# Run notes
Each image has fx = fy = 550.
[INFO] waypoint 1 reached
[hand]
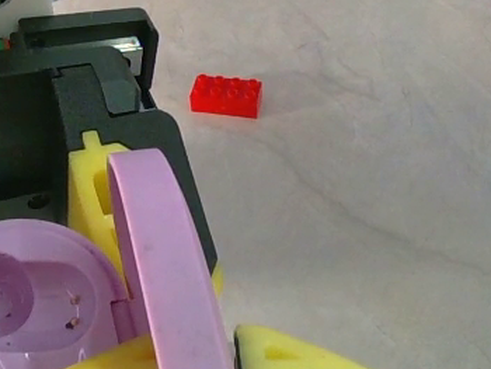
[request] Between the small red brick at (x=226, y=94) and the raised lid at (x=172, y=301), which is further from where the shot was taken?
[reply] small red brick
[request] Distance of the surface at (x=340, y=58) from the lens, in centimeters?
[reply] 56.5
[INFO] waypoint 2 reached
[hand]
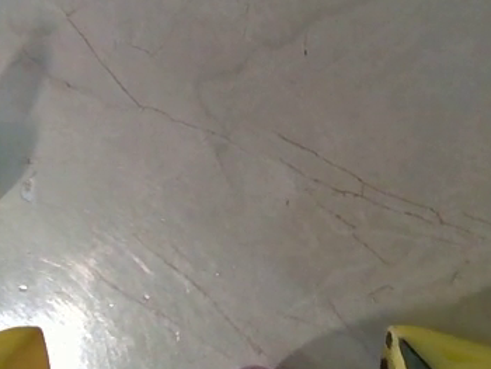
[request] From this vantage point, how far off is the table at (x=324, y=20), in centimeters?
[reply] 9.0
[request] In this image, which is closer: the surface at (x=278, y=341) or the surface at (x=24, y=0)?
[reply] surface at (x=278, y=341)
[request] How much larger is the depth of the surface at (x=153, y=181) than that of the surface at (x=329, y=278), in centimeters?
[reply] 2.1
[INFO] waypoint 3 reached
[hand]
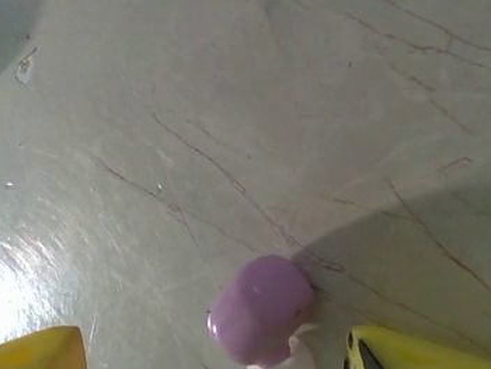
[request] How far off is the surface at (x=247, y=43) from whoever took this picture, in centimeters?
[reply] 9.8
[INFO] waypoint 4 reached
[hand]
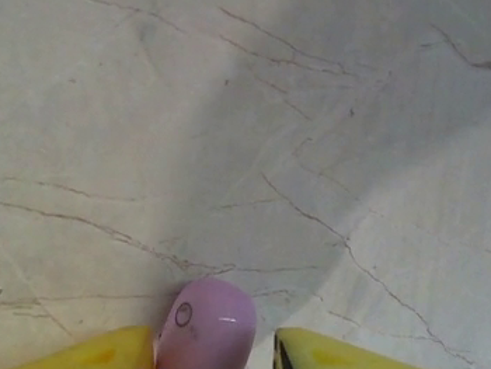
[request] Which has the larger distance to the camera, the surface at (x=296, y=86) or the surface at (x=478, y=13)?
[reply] surface at (x=478, y=13)
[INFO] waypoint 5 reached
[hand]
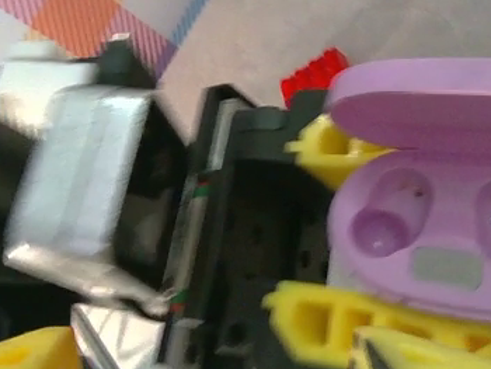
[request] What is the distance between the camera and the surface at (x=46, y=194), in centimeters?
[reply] 11.3
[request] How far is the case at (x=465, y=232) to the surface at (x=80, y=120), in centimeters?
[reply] 9.4
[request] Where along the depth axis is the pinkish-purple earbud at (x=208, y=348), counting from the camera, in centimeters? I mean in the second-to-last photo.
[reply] 9.0
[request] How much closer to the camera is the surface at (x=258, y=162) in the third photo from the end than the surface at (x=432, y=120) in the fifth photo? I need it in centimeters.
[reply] 2.3
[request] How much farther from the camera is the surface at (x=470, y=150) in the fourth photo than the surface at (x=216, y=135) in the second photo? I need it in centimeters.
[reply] 3.0
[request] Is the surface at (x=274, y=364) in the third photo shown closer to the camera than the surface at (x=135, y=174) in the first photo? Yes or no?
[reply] no
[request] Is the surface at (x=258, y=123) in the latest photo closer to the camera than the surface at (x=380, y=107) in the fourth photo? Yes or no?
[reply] no
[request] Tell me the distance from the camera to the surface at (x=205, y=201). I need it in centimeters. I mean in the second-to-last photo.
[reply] 10.0
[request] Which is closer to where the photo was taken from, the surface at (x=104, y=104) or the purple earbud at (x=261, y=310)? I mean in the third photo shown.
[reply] purple earbud at (x=261, y=310)
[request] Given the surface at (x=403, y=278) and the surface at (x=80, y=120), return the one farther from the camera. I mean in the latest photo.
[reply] surface at (x=403, y=278)
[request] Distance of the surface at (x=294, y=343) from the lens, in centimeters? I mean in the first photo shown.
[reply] 8.4
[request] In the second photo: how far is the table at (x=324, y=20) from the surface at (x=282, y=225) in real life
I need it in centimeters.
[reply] 3.8
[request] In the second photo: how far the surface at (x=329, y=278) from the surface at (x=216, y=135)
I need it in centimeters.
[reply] 3.4
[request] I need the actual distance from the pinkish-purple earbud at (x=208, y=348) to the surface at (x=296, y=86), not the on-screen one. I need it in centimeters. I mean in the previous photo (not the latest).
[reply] 5.0
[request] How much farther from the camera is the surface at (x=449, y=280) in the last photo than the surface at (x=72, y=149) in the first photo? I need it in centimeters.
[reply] 2.2
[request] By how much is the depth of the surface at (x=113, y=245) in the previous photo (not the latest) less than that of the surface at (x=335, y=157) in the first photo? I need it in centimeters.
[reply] 39.4
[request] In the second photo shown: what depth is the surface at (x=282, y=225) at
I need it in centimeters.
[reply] 10.5
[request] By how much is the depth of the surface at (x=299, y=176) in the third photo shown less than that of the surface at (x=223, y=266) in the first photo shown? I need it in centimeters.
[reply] 32.5
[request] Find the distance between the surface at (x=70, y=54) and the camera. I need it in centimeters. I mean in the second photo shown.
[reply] 12.9
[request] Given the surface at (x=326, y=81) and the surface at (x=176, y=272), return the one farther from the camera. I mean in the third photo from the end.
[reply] surface at (x=176, y=272)
